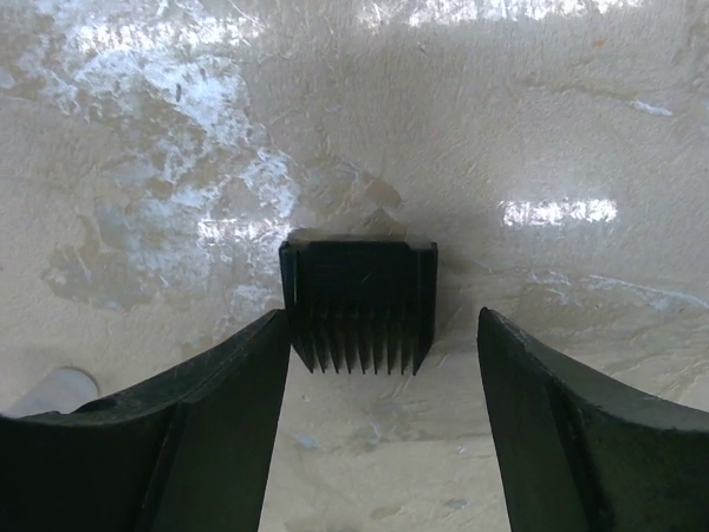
The straight-line distance between the gripper tips and the black square comb guard at column 358, row 303 is 1cm.
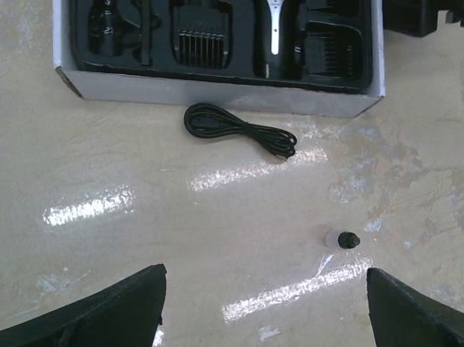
The straight-line distance between the gripper tips and the clipper at column 271, row 31 is 25cm.
